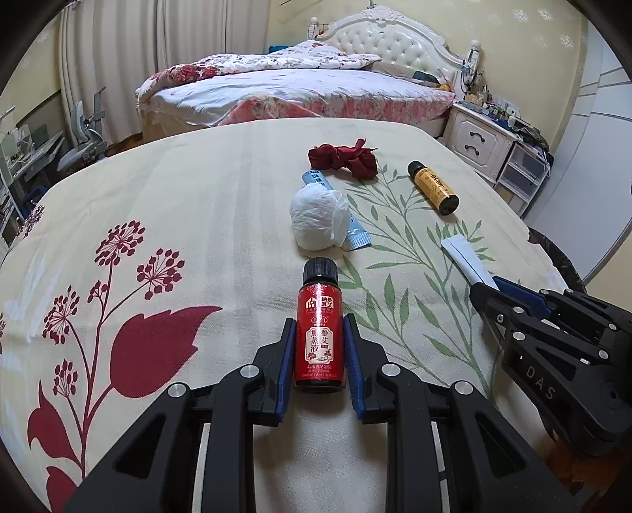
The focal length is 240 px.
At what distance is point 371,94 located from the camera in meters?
0.734

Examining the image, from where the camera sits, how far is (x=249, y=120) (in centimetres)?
42.9

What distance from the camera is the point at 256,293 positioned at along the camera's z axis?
0.460 ft

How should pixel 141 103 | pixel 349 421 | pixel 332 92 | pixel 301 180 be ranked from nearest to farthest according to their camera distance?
pixel 349 421, pixel 301 180, pixel 332 92, pixel 141 103

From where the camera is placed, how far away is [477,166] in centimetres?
142.5

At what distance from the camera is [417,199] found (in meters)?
0.219

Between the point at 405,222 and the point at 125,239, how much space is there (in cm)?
24.3

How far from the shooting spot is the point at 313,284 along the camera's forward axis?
0.398 feet

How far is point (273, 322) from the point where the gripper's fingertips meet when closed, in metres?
0.026

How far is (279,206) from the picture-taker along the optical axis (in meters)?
0.193

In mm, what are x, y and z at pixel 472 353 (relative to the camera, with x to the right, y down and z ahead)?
(96, 55, 123)

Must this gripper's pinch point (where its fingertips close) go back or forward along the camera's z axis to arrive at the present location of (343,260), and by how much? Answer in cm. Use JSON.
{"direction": "forward", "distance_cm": 3.1}

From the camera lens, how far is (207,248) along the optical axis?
0.159 m

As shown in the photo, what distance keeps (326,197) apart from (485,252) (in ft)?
0.493

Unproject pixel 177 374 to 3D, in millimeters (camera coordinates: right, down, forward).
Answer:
(-75, 58, 103)

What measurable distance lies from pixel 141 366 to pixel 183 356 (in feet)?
0.098

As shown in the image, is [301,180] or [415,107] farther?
[415,107]

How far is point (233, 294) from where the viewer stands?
13.8 centimetres

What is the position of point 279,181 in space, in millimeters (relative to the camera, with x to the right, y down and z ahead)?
(-38, -79, 217)

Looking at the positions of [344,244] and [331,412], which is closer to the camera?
[331,412]

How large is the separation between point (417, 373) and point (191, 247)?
0.554ft

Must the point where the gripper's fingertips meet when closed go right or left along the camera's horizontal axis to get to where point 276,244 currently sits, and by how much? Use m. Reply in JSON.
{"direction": "left", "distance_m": 0.030}

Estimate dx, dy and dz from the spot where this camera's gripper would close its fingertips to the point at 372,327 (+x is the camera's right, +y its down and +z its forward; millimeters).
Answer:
(30, 0, 2)

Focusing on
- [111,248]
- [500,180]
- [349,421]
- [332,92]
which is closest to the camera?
[349,421]

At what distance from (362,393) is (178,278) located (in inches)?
5.23

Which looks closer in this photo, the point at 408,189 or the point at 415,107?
the point at 408,189

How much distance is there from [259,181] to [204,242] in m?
0.087
